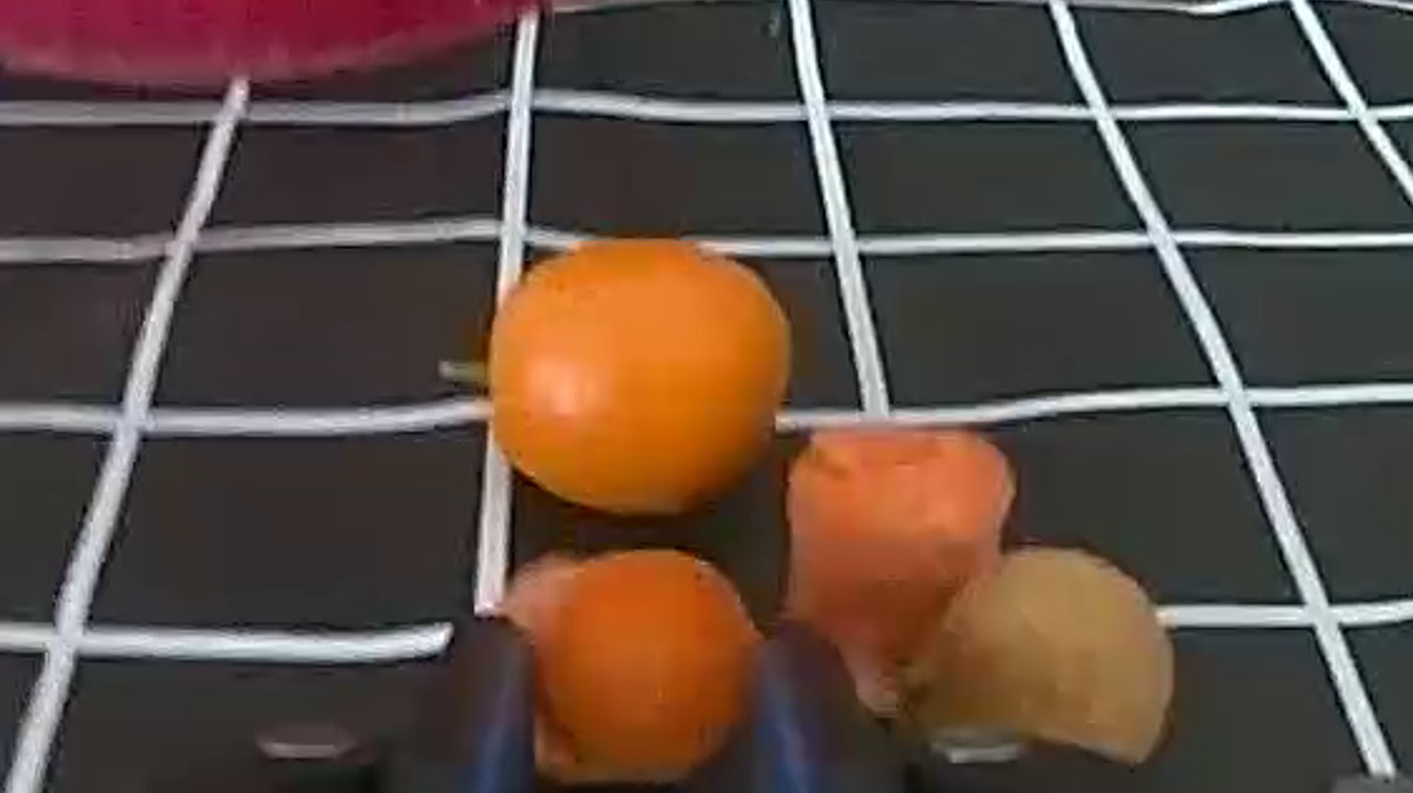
Would a right-to-left scan of this photo reach the pale yellow fruit @ <1050, 643> before the larger orange fruit @ <643, 372>?
Answer: yes
If the camera image were flipped horizontally, on which side of the pale yellow fruit @ <1050, 643> would the larger orange fruit @ <643, 372> appear, left or right?
Answer: right
